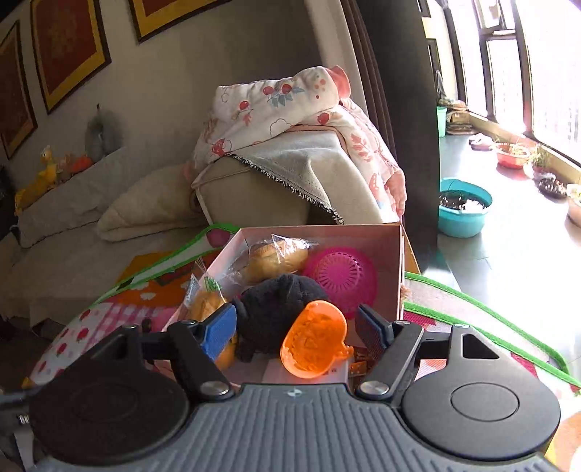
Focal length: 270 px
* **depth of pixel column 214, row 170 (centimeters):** 41.6
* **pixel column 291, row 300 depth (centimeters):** 21.2
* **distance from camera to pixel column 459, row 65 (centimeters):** 226.5
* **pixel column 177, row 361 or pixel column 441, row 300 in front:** pixel column 177, row 361
